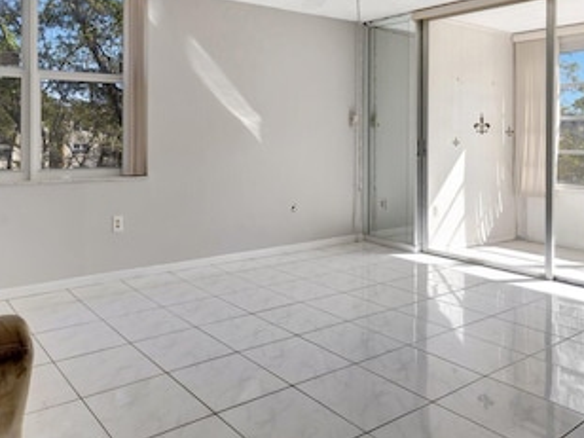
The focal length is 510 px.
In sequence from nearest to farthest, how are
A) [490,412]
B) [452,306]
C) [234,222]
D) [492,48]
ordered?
[490,412] < [452,306] < [234,222] < [492,48]

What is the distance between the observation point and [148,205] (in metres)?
4.19

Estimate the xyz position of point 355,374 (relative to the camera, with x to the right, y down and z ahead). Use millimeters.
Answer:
(277, 737, 2738)

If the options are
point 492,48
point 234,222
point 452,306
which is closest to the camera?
point 452,306

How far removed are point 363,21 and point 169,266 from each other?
11.1 ft

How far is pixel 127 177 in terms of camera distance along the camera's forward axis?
4.03 metres

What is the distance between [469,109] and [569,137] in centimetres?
122

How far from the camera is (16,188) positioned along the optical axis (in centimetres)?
344

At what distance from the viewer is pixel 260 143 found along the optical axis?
4.92 m

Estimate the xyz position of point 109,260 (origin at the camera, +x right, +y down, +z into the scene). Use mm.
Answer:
(-1488, 325, 4020)

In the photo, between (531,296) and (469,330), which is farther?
(531,296)

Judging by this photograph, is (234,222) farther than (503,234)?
No

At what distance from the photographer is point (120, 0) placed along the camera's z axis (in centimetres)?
382

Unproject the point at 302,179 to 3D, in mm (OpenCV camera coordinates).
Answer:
(65, -436, 5341)

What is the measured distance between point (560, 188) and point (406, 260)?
234cm

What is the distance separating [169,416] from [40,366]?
831 mm

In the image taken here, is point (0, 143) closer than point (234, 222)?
Yes

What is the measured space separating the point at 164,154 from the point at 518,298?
2905mm

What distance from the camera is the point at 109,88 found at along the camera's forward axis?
12.8ft

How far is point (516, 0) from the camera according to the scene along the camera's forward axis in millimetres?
4536

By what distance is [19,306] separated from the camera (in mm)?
3382

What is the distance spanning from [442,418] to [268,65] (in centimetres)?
349

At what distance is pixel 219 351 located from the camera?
290cm
